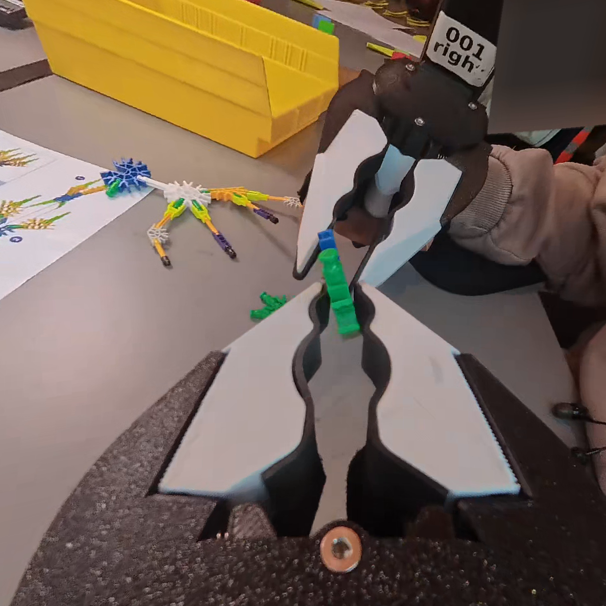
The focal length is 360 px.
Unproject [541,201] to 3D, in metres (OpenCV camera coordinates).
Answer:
(0.216, -0.089, 0.299)

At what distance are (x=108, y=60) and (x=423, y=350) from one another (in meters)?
0.49

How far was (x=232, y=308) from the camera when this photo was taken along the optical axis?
0.856 ft

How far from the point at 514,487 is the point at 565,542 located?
0.034 feet

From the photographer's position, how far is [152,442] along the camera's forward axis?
7.5cm

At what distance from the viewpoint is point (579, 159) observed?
1224 mm

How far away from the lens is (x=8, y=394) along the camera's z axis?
196 millimetres

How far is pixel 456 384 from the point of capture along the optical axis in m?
0.08

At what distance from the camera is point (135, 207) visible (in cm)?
32.5

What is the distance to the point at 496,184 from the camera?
0.29 metres

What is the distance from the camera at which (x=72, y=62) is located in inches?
17.84

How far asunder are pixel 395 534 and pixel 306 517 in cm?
4.6

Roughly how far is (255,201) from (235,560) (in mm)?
344

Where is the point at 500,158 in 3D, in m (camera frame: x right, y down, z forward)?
(0.177, -0.126, 0.303)

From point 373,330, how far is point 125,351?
0.17 metres

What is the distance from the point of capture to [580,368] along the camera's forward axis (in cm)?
26.8

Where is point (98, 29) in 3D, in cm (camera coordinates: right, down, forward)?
(-19.8, -27.1, 40.7)
